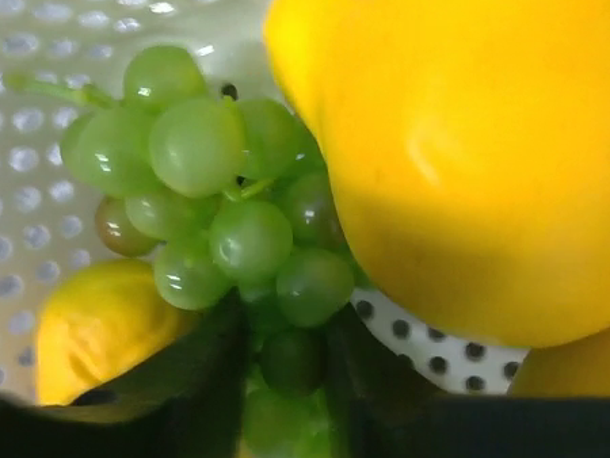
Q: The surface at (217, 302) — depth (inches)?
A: 5.0 inches.
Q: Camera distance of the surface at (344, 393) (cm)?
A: 7.7 centimetres.
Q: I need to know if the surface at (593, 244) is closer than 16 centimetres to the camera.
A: Yes.
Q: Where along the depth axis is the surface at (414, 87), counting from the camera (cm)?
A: 6.6 centimetres.
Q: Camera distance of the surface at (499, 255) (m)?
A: 0.071 metres.
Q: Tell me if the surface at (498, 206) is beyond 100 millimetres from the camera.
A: No.
